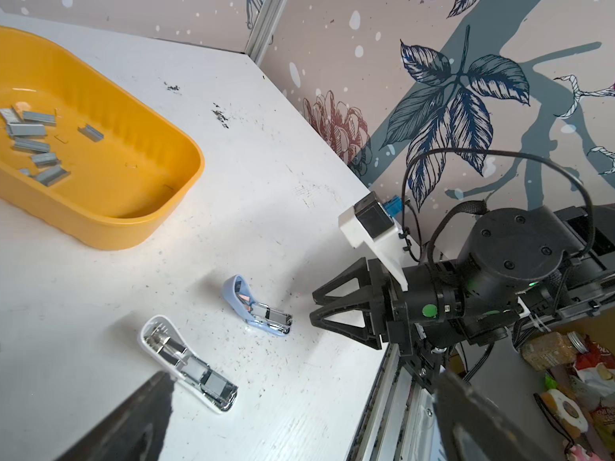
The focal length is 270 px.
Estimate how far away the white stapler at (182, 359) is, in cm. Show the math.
Physical size ≈ 10.6 cm
Edge pixels: (145, 323), (231, 407)
Size in pixels = √((231 − 145)² + (407 − 323)²) = 120 px
Distance = focal length × physical size / size in pixels = 270 × 10.6 / 120 = 23.9 cm
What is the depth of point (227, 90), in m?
0.588
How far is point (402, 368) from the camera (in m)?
0.414
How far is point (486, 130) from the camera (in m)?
0.573
